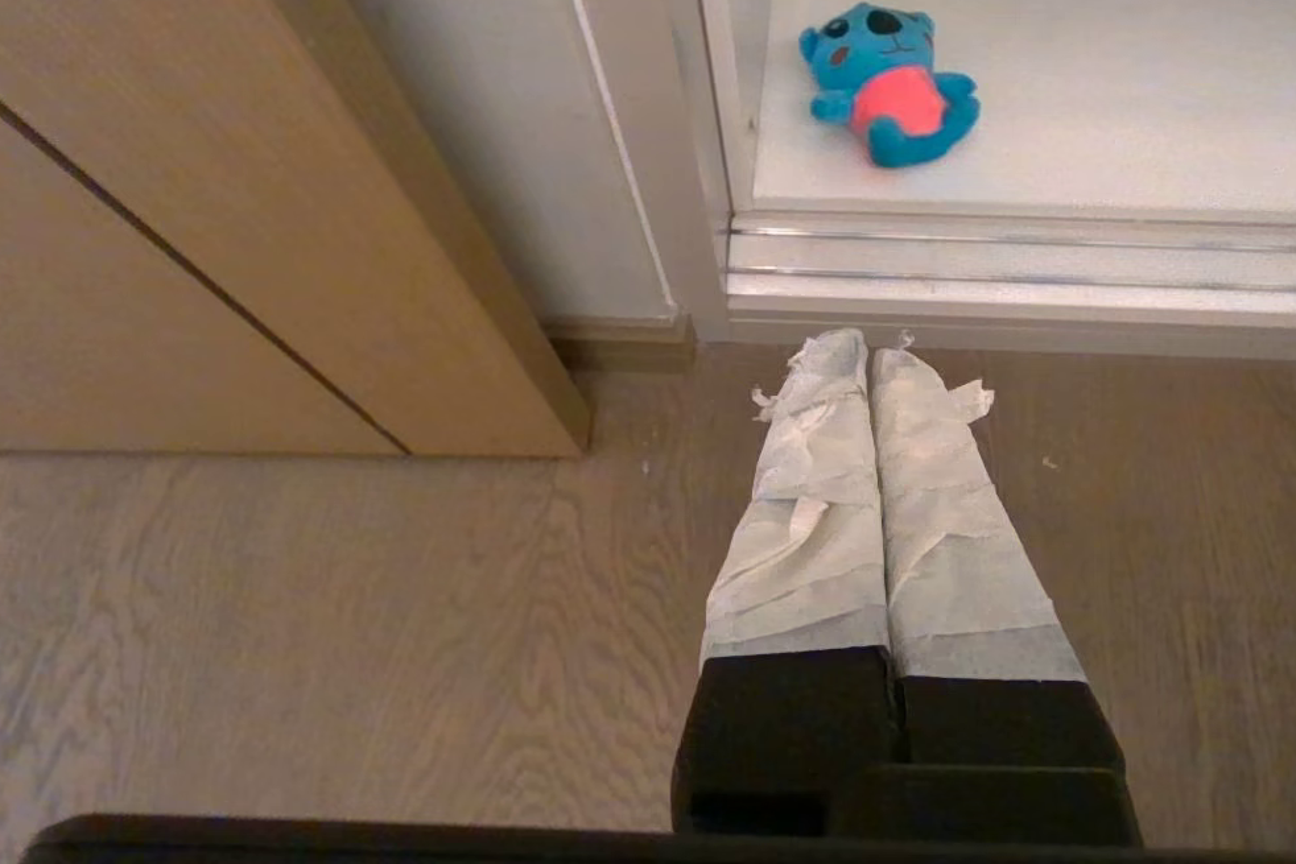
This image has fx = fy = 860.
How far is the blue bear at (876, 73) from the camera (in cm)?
75.5
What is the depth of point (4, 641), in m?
0.69
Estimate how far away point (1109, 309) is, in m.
0.71
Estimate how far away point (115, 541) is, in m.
0.73
